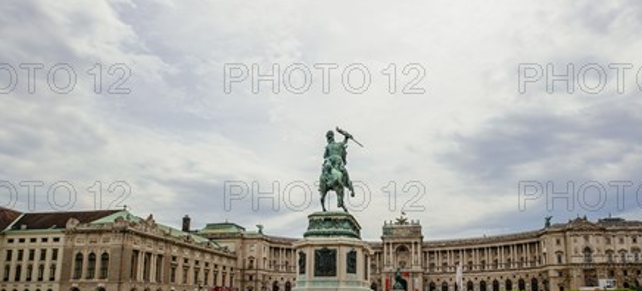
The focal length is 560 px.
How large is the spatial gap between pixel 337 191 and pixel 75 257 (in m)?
59.7

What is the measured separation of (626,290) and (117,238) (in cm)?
6423

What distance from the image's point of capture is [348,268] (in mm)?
33734

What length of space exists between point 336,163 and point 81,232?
58.7 m

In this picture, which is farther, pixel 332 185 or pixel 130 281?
pixel 130 281

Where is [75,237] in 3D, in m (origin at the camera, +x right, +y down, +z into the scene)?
(-34.72, 13.15, 83.14)

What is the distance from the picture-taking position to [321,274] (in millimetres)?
33652

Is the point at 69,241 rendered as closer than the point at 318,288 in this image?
No

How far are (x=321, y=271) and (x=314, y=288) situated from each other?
117 cm

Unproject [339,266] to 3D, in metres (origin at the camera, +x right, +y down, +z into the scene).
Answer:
(1.14, 7.25, 33.40)

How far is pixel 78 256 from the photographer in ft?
270

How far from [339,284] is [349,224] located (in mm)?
4172

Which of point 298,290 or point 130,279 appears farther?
point 130,279

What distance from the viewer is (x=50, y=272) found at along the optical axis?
83.1m

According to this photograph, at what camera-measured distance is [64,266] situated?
82192 mm

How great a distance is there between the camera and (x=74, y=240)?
83.1 meters

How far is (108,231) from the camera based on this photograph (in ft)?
267

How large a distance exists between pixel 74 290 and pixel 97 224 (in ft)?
30.7

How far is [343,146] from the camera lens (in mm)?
37691

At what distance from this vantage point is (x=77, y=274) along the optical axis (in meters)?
81.6

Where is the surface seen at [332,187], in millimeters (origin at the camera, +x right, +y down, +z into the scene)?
(757, 2717, 36112)
